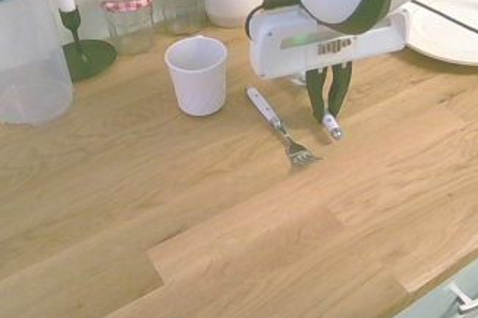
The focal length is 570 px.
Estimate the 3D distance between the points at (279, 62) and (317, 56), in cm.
4.8
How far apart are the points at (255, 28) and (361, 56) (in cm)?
14.3
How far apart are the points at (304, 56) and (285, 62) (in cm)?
2.4
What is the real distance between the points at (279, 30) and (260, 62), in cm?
4.6
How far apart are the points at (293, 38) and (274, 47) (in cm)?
2.5
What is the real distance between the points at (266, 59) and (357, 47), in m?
0.12
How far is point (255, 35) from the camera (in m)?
0.66
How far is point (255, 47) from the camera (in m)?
0.66
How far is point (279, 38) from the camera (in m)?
0.65
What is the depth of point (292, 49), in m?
0.67
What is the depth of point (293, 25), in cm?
65.0
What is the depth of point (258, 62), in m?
0.66
